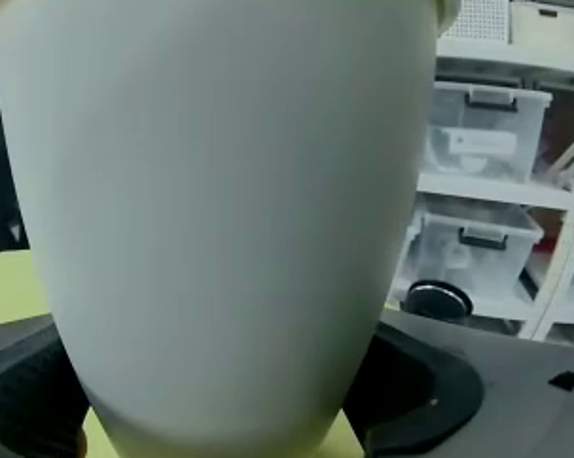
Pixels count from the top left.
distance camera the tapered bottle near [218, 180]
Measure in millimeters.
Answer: 54 mm
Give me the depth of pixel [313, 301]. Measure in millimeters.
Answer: 79 mm
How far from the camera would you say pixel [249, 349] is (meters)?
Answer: 0.079 m
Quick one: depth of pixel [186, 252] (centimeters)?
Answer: 6.0 cm
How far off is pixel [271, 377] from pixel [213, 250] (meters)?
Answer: 0.052 m
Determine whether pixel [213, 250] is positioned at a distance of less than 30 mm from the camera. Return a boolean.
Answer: False
